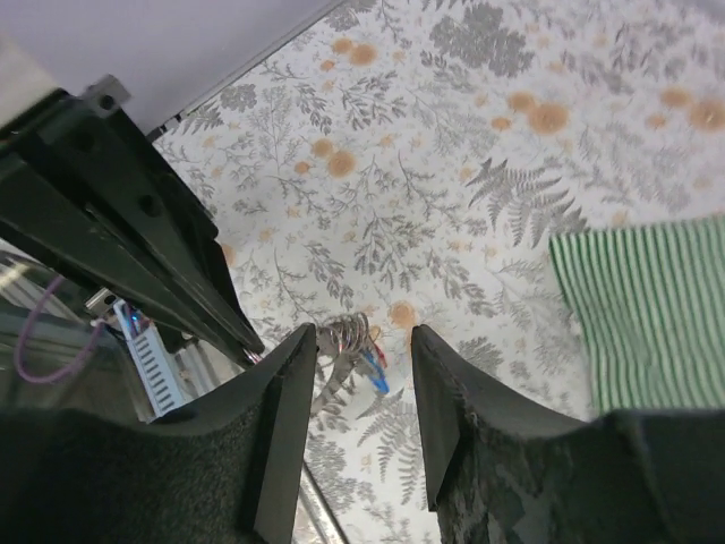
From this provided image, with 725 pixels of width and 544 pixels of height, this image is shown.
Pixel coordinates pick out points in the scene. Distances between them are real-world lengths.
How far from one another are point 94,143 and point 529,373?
423mm

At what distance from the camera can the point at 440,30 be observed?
24.60 inches

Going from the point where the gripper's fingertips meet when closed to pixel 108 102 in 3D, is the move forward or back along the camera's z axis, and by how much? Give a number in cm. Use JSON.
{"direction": "forward", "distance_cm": 3.3}

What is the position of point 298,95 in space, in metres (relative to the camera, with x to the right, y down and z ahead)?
(-0.099, -0.265, 0.646)

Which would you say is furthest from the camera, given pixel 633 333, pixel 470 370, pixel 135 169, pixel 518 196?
pixel 518 196

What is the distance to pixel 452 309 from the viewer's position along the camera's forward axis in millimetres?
495

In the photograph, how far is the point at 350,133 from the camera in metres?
0.603

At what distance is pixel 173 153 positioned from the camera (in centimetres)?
66.8

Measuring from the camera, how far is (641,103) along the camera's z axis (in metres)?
0.520

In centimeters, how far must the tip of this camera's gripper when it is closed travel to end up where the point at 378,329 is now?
36.0

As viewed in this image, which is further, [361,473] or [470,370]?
[361,473]

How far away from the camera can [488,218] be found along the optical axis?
519mm

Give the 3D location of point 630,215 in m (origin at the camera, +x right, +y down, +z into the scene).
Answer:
(0.289, -0.067, 0.482)

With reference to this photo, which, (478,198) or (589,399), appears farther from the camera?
(478,198)

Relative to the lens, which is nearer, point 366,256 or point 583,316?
point 583,316

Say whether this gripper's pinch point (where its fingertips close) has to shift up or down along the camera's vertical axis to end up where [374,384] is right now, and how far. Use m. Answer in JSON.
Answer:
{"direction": "down", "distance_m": 0.100}

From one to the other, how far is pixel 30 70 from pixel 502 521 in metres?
0.199

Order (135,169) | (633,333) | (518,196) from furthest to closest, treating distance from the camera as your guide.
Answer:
(518,196), (633,333), (135,169)

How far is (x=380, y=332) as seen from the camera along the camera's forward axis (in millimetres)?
505

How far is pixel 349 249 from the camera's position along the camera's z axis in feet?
1.796

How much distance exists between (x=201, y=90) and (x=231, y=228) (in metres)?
0.288

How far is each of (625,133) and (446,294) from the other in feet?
0.930

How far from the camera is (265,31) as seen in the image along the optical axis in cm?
72.6

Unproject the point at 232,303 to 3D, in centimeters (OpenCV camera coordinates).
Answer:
(-6.7, 1.3, 22.2)

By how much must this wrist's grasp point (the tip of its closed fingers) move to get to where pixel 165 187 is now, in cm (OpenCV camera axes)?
(-9.6, -6.2, 6.4)

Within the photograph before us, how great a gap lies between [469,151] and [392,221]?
13.2 cm

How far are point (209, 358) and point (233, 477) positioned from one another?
523mm
